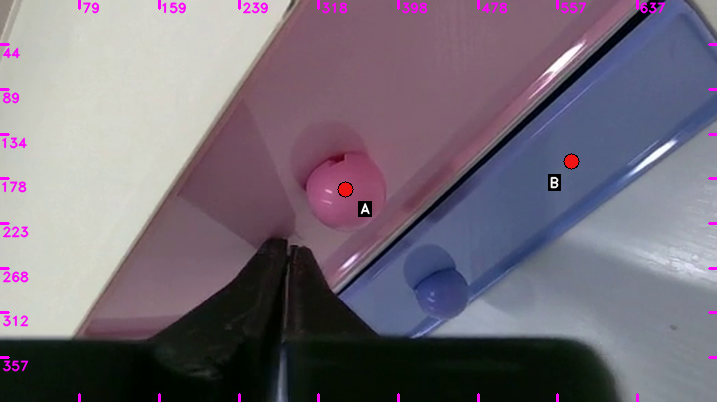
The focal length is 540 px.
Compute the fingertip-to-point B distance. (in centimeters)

9.3 centimetres

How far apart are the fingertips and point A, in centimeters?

3.6 centimetres

